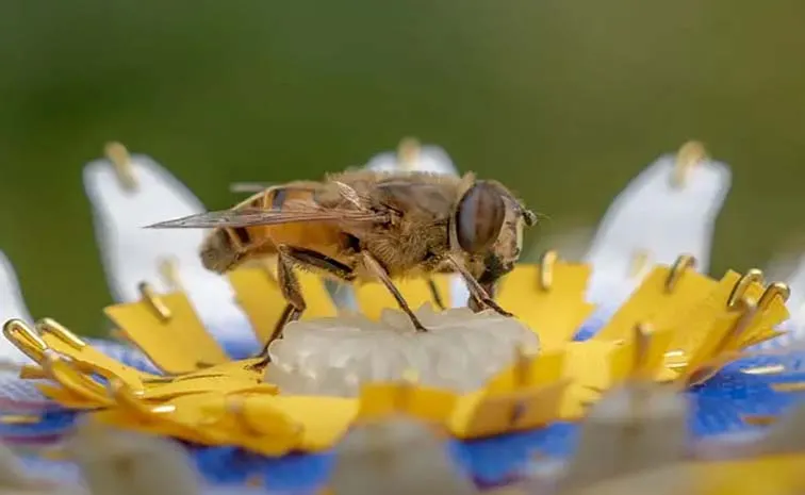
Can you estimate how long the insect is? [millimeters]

Approx. 14 mm

